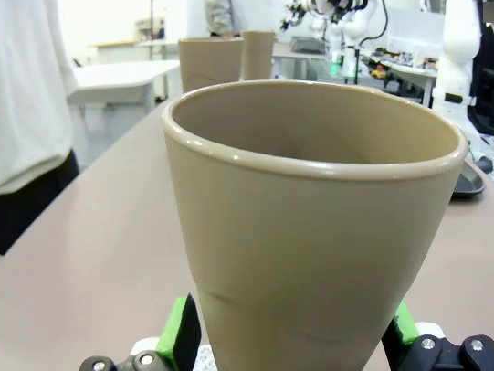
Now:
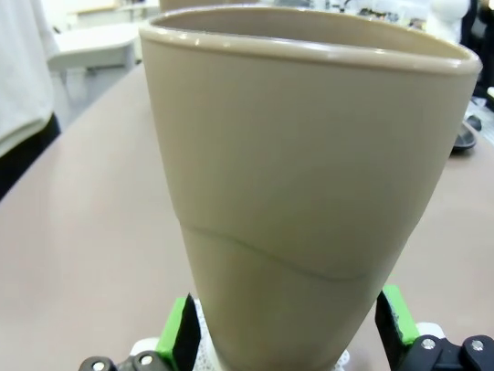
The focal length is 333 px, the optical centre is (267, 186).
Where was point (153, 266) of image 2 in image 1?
[166, 310]
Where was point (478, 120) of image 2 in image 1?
[489, 160]
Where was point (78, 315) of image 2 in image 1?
[93, 351]
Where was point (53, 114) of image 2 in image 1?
[71, 150]
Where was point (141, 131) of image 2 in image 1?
[158, 175]
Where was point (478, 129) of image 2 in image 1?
[489, 171]
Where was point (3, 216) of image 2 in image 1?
[22, 250]
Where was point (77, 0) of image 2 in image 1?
[97, 33]
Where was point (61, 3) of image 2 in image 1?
[82, 35]
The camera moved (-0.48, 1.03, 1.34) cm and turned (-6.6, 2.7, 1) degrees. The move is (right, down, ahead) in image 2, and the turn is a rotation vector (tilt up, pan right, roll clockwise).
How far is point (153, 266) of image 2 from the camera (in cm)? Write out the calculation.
In image 1: (166, 310)
Lens distortion: too large to triangulate
Estimated depth ≈ 21.2 cm
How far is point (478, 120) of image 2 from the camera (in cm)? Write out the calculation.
In image 1: (489, 160)
Lens distortion: too large to triangulate
Estimated depth ≈ 76.2 cm
